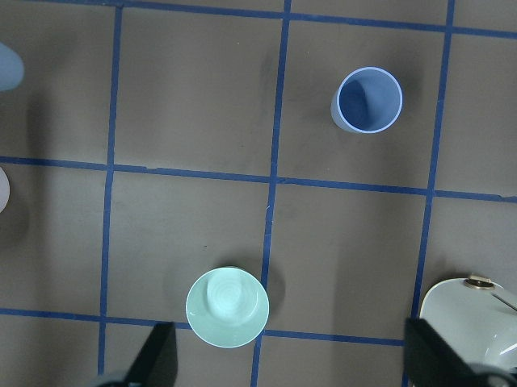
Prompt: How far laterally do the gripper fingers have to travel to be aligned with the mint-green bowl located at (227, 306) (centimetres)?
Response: left by 6.6

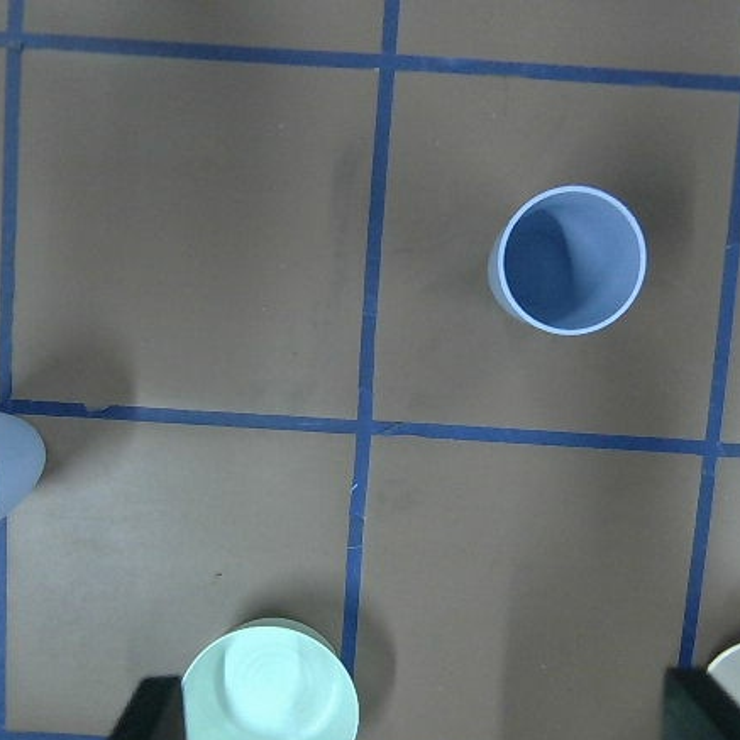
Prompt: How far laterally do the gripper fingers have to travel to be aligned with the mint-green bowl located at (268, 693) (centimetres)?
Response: left by 8.0

